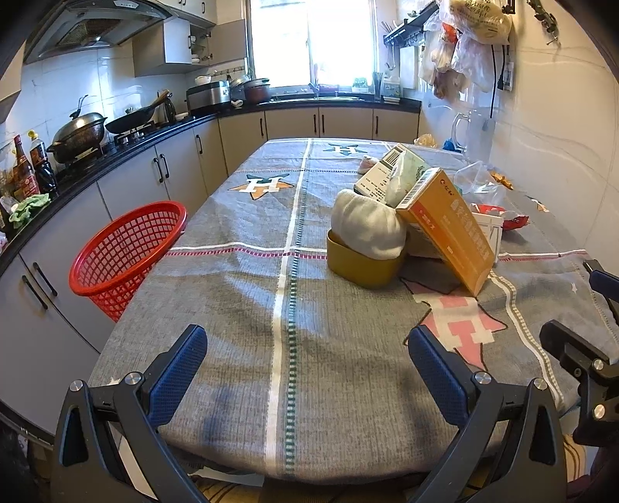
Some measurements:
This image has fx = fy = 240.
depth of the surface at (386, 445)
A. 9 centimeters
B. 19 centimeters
A
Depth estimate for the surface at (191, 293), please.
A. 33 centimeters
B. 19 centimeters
B
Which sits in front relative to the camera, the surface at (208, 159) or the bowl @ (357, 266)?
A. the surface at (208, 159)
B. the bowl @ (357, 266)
B
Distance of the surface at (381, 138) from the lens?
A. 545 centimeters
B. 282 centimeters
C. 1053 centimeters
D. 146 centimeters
D
